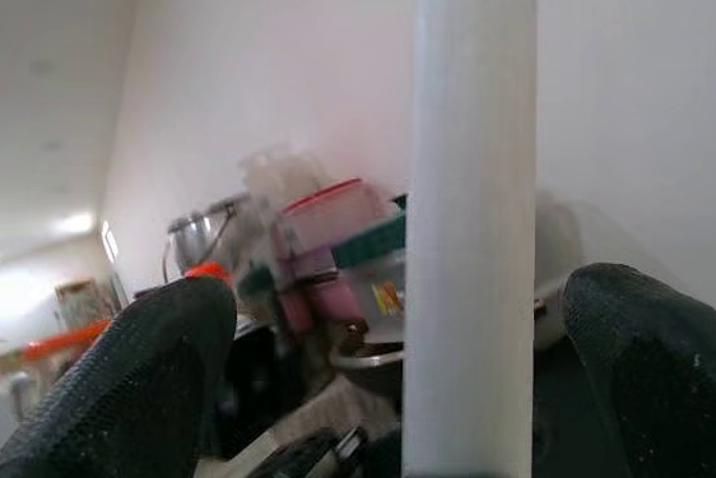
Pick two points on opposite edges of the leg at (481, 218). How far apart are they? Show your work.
True size ≈ 2.2 cm
Edge pixels: (407, 218), (534, 219)
Size in the image = √((534 - 407)² + (219 - 218)²) = 127 px
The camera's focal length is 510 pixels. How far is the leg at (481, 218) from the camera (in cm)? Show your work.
Depth = focal length × true size / size in the image = 510 × 2.2 / 127 = 8.8 cm
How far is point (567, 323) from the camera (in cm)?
10.0
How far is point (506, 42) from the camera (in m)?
0.084
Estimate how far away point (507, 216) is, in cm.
8.4
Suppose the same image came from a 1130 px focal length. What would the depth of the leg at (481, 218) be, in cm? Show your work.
Depth = focal length × true size / size in the image = 1130 × 2.2 / 127 = 19.6 cm
